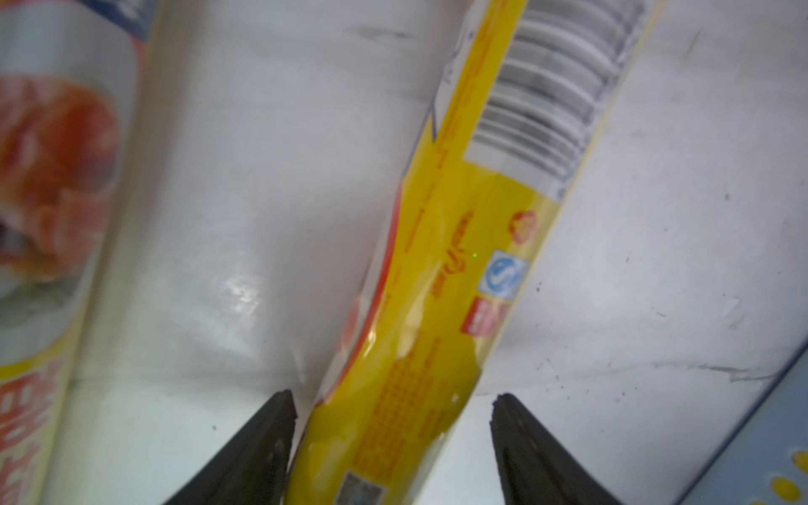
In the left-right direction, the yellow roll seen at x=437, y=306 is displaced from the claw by 8 millimeters right.
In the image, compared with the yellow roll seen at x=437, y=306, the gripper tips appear lower.
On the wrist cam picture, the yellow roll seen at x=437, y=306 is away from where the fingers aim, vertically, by 51 millimeters up.
